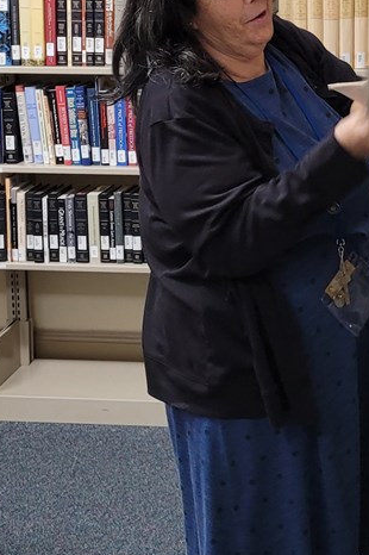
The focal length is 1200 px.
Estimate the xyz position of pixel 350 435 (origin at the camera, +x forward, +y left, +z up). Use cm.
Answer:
(189, -26, -25)

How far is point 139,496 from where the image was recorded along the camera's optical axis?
11.0ft

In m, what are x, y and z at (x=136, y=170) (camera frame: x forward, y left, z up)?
(3.79, 0.15, 0.33)

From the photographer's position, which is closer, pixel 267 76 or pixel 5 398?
pixel 267 76

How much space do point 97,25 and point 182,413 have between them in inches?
84.3

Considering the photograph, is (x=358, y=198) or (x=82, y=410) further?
(x=82, y=410)

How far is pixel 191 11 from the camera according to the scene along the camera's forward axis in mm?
1824

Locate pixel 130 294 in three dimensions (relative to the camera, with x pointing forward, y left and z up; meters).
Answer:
(4.28, 0.19, -0.06)

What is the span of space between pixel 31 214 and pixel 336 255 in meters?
2.25

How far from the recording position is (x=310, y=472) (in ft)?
6.20

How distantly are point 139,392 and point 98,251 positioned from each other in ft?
1.57

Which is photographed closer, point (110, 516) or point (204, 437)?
point (204, 437)

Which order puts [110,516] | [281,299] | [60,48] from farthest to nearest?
[60,48]
[110,516]
[281,299]

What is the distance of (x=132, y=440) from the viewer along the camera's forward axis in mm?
3768

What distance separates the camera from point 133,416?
12.7 feet

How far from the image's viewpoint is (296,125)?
1.85 meters

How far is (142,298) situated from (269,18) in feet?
8.13

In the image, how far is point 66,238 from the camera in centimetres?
395

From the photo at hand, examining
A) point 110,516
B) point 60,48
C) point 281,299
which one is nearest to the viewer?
point 281,299

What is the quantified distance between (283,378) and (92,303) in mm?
2591

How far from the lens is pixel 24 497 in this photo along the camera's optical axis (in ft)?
11.0

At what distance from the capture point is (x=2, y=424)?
3.92 metres

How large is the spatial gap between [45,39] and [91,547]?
1635 millimetres
